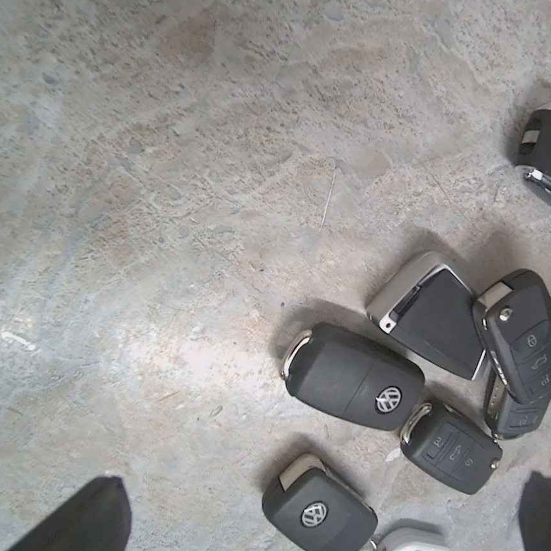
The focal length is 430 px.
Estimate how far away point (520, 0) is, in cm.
17.0
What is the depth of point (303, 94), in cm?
14.9
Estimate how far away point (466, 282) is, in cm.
18.7
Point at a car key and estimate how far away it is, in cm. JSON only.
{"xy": [348, 376], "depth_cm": 17.6}
